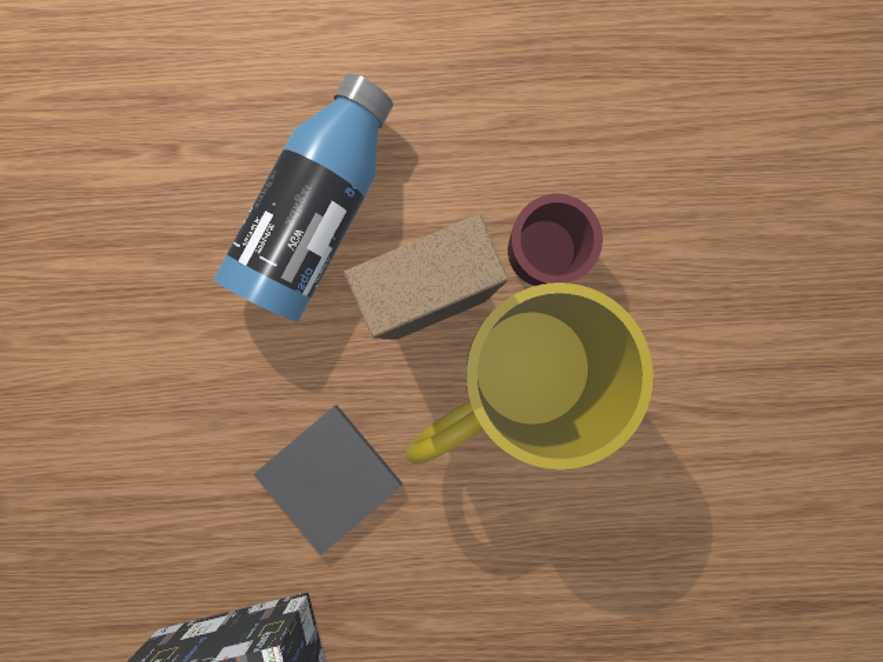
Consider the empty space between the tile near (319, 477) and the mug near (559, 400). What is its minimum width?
3.2 cm.
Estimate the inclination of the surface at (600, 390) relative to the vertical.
4°.
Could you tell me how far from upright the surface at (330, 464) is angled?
90°.
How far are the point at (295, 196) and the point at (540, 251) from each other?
14.2 cm.
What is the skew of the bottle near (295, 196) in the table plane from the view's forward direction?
29°.
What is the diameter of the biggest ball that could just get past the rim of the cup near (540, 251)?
3.9 cm.
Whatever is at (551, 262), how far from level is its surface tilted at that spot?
0°.
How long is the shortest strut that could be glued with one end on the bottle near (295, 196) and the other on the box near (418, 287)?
2.9 cm.
